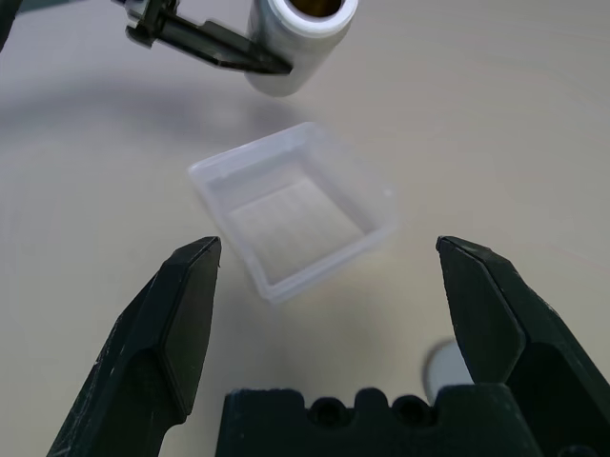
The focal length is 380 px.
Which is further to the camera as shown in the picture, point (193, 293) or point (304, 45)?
point (304, 45)

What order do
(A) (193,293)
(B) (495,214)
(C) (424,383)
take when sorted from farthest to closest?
(B) (495,214), (C) (424,383), (A) (193,293)

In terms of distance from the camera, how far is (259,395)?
6.2 cm

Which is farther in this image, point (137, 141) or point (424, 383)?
point (137, 141)

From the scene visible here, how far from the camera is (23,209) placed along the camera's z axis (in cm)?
29.9

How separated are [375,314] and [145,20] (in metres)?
0.209

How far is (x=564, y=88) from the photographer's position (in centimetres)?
35.3

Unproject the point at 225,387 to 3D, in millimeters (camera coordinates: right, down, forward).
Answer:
(-39, 84, 195)

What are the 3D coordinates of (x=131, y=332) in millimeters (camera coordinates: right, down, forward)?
(-35, 22, 78)

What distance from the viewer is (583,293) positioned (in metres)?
0.215

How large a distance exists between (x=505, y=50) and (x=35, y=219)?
49.0 cm

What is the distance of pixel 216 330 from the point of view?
0.713ft

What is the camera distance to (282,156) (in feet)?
1.035

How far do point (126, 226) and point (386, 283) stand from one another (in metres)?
0.192

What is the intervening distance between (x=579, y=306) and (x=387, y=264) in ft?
0.356

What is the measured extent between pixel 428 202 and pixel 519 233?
0.204ft

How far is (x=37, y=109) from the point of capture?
40.5 centimetres

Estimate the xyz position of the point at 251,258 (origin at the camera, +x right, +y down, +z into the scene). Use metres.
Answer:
(-0.032, 0.020, 0.249)

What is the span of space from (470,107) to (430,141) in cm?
6.8

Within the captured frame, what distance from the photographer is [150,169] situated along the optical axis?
32.1 cm

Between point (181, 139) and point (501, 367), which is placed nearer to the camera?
point (501, 367)

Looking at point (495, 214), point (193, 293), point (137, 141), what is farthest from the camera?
point (137, 141)

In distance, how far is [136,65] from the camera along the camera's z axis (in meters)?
0.461
